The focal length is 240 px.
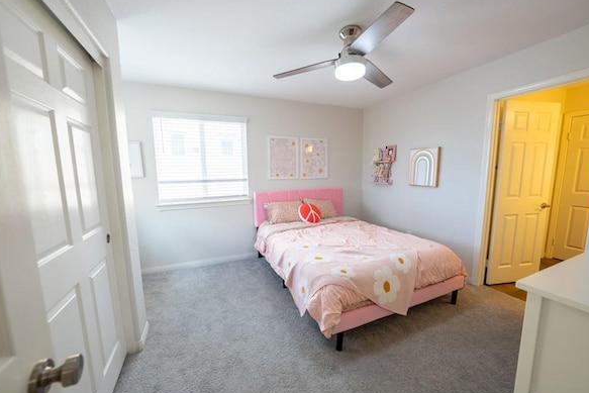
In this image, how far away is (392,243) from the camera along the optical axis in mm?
2480

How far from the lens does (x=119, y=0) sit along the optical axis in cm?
155

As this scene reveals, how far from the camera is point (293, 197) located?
3764 mm

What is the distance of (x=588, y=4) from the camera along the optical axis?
166 centimetres

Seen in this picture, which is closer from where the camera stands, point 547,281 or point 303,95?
point 547,281

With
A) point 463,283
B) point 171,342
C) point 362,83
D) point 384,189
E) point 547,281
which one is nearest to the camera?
point 547,281

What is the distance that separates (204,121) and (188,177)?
2.57 ft

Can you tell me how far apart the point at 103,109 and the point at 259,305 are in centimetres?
205

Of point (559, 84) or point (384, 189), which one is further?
point (384, 189)

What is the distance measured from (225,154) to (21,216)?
120 inches

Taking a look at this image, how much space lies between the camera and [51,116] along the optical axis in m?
1.01

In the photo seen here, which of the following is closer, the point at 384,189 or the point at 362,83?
the point at 362,83

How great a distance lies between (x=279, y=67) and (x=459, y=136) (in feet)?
7.21

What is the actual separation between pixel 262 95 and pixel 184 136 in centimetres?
122

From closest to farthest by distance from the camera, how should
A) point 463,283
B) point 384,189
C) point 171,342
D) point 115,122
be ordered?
1. point 115,122
2. point 171,342
3. point 463,283
4. point 384,189

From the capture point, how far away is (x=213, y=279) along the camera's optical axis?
294 cm

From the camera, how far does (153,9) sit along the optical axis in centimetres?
164

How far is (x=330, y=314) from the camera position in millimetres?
1645

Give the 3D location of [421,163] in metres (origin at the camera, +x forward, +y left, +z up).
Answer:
(3.22, -1.70, 0.44)

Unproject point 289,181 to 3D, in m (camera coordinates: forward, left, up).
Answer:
(3.80, 0.08, 0.24)

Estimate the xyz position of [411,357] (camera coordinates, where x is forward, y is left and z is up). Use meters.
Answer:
(1.71, -0.85, -1.17)

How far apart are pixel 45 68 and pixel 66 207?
592 millimetres

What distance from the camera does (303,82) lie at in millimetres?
2957
